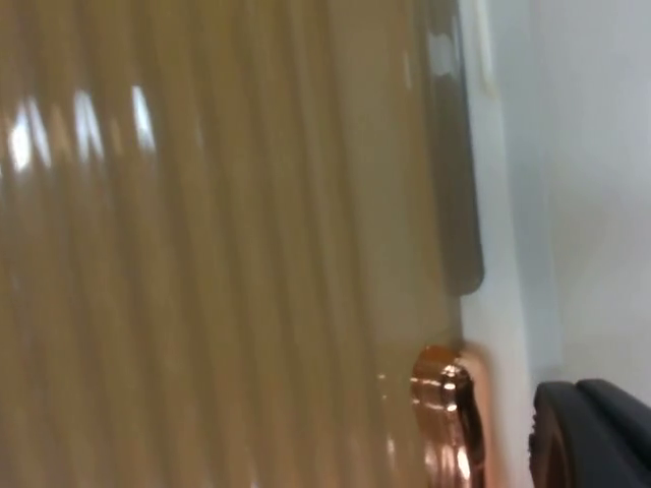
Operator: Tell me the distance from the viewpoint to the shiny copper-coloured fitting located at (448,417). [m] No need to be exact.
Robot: roughly 0.13 m
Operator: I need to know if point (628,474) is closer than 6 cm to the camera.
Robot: no
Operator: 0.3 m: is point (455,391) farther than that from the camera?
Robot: no
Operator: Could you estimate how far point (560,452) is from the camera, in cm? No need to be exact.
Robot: roughly 10 cm
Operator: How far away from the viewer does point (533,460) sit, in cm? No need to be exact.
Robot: roughly 12 cm
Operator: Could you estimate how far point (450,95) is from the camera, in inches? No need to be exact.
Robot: roughly 5 in
